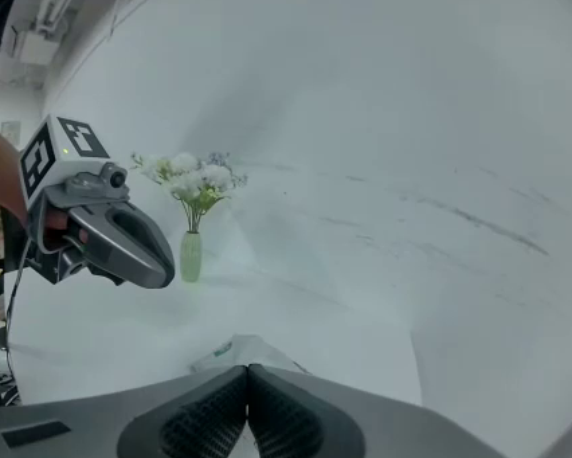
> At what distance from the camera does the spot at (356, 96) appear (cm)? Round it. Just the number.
48
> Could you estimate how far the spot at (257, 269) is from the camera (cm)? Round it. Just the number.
64
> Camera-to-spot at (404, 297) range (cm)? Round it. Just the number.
48
